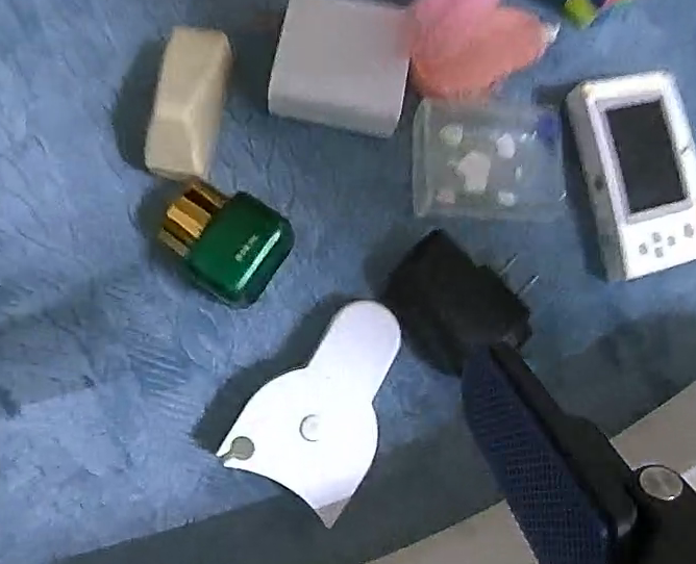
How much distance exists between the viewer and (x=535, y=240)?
27.9 centimetres

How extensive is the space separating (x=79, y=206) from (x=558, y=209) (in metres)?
0.213

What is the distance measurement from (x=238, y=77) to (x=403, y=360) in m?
0.142

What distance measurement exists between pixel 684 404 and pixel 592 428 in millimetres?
194

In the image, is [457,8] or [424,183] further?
[424,183]

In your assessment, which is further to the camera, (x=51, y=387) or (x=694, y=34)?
(x=694, y=34)

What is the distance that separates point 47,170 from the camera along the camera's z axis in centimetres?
25.4

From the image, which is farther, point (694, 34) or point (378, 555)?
point (694, 34)

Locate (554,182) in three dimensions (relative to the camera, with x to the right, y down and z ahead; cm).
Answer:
(9.7, -4.2, 28.4)

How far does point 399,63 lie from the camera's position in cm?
25.1

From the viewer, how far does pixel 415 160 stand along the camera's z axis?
0.275 meters

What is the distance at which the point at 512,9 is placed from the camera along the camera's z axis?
27.7 cm

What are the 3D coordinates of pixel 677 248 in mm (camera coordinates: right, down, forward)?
(153, -9, 267)

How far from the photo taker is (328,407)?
0.790 feet

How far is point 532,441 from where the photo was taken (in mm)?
95

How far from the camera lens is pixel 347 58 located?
0.249m

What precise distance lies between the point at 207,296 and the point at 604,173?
0.586 feet

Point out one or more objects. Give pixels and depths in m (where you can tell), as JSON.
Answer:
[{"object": "clear plastic box", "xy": [485, 154]}, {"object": "cream block", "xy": [188, 114], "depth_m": 0.227}, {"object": "grey box", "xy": [339, 62], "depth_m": 0.249}, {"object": "black plug adapter", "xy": [456, 300], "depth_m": 0.249}, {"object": "white handheld game console", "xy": [641, 177], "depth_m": 0.266}, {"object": "green-and-gold case", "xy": [227, 242], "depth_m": 0.228}]
